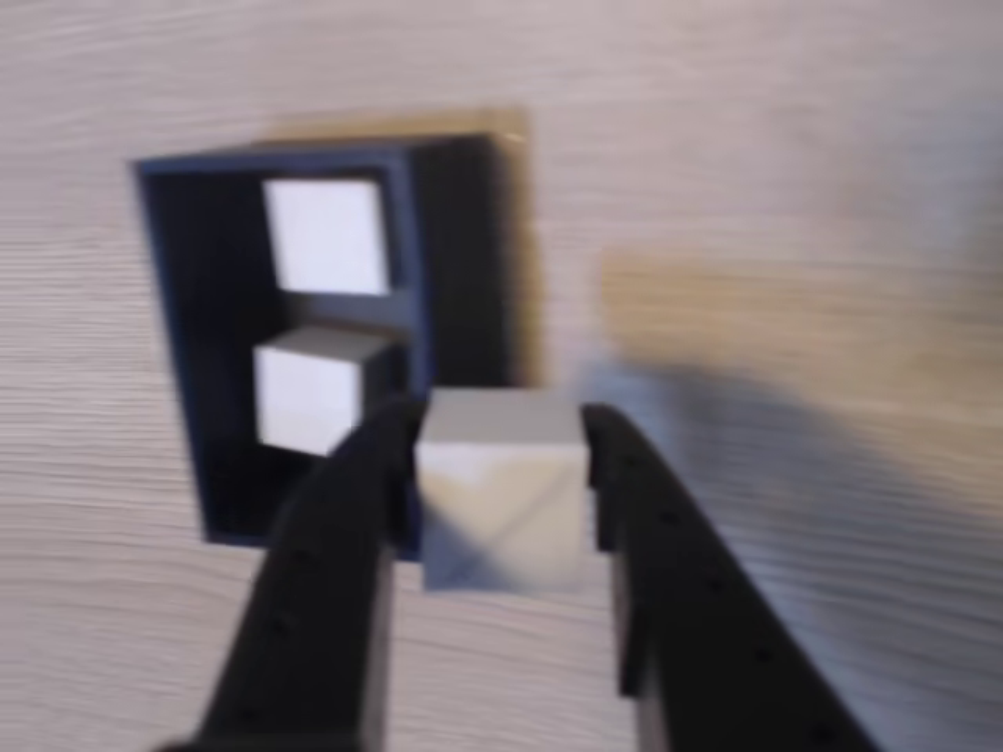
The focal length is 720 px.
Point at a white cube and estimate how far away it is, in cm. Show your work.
Location: (503, 453)
Edges: (420, 490), (586, 490)
Size in the image = 586 - 420 = 166 px
Physical size ≈ 2.8 cm
Distance = focal length × physical size / size in the image = 720 × 2.8 / 166 = 12.1 cm
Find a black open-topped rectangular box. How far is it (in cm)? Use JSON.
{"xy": [224, 301], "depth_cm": 16.6}
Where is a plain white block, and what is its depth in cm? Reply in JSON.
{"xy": [325, 223], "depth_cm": 15.1}
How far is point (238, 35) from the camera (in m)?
0.166
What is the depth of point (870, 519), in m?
0.163
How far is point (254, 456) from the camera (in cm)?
17.7
